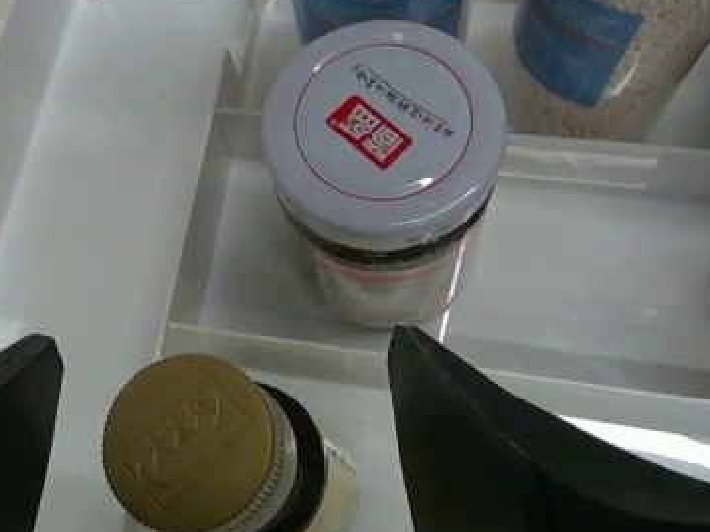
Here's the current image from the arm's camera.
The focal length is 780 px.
Calculate the distance from the white plastic divided tray seen at (107, 123) to the point at (485, 309). Give it in inches. Answer: ~6.6 inches
Which object, the point at (477, 362) or the point at (566, 521), has more distance to the camera? Answer: The point at (477, 362)
Please tell me the depth of the white plastic divided tray seen at (107, 123) as seen from the camera. Give it in inches. Answer: ~12.3 inches
If I'm looking through this camera, how far away is the point at (266, 443) (inches)? Answer: ~4.5 inches
